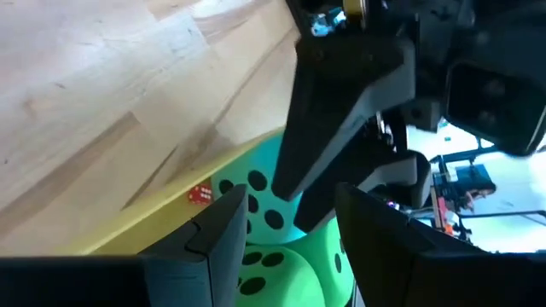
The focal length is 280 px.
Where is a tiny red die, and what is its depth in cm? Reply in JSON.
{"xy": [200, 194], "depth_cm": 22.9}
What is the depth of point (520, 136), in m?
0.134
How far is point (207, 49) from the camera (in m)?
0.289
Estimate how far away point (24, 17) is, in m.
0.157
